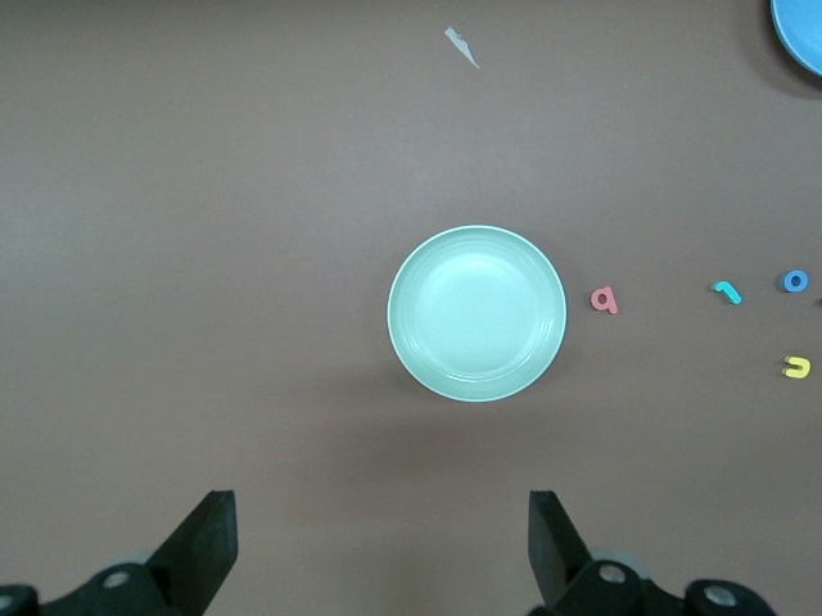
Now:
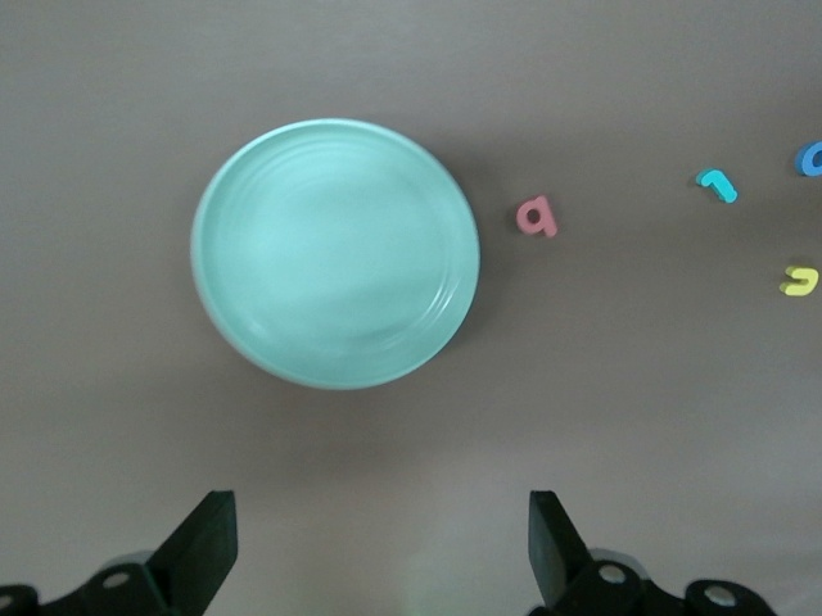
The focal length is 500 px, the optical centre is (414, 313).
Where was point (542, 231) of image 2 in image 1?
[607, 309]
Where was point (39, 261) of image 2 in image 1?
[287, 294]
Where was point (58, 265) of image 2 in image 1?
[297, 297]
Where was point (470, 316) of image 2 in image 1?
[554, 364]
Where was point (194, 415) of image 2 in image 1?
[352, 414]
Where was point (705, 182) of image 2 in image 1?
[718, 288]
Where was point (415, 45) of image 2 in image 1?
[535, 193]
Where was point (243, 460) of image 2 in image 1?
[377, 456]
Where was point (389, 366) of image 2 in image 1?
[497, 390]
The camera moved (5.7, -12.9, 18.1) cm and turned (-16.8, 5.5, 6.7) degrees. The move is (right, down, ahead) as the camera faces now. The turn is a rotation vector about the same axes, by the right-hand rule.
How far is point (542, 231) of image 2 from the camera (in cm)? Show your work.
Same point in image 1: (607, 309)
Lens distortion: small
With the camera's turn undone = (607, 309) rotated by (16.8, -5.5, -6.7) degrees = (551, 140)
Parallax in y = 140 - 231 = -91 px
Pixels from centre = 140 - 313 = -173 px
Depth = (focal length × move down - pixels from centre × move ahead) / parallax = (500 × (-12.9) - (-173) × 18.1) / (-91) = (-6450 - (-3131.3)) / (-91) = -3318.7 / (-91) = 36.5 cm
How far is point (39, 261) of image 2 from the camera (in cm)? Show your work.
Same point in image 1: (287, 294)
Lens distortion: small
With the camera's turn undone = (287, 294) rotated by (16.8, -5.5, -6.7) degrees = (215, 158)
Parallax in x = 215 - 39 = 176 px
Pixels from centre = 215 - 414 = -199 px
Depth = (focal length × move right - pixels from centre × move ahead) / parallax = (500 × 5.7 - (-199) × 18.1) / 176 = (2850 - (-3601.9)) / 176 = 6451.9 / 176 = 36.7 cm
